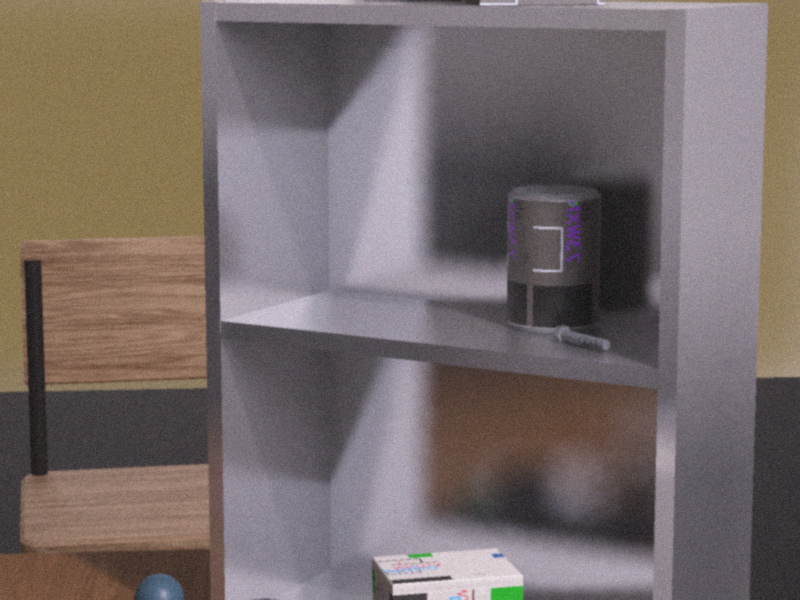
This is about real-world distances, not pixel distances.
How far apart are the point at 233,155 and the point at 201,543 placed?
1445 millimetres

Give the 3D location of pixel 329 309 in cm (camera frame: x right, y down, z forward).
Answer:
(-5.9, 0.8, 167.8)

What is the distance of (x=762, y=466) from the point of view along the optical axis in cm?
515.1

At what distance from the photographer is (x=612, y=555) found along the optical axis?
1.673 metres

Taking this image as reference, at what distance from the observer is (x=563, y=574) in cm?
169.9

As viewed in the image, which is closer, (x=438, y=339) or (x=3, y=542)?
(x=438, y=339)

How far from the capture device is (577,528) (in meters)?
1.685

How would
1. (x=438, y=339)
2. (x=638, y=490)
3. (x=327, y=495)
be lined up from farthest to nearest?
(x=327, y=495), (x=638, y=490), (x=438, y=339)

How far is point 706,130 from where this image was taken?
1443 mm

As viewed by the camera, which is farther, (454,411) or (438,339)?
(454,411)

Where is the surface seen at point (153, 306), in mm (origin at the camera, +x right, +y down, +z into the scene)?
(-409, 11, 3305)

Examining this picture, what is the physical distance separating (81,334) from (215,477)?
168.1 centimetres

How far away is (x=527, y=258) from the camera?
156.9cm

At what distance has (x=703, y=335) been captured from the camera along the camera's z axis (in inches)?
58.03

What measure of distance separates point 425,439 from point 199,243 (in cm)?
160.8

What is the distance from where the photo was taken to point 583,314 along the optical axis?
1.576 metres

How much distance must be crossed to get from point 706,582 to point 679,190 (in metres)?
0.317
